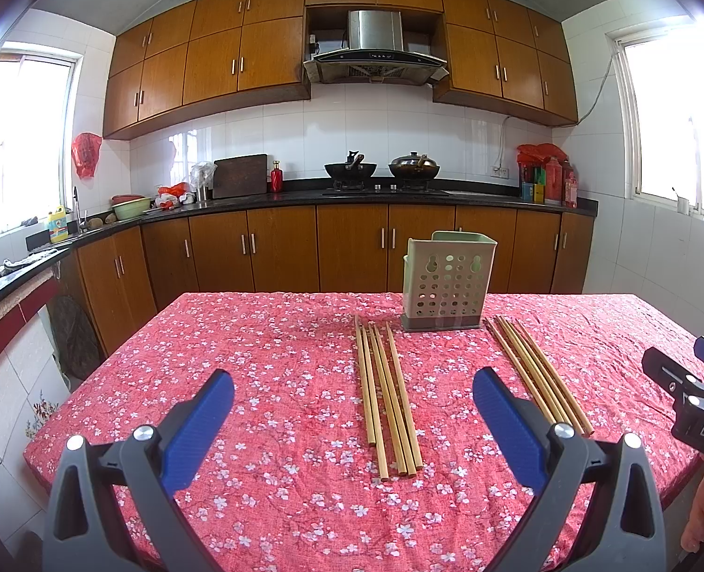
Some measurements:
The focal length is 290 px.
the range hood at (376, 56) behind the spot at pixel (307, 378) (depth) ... 0.97 m
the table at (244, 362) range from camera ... 0.37 m
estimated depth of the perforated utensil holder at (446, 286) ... 0.42 m
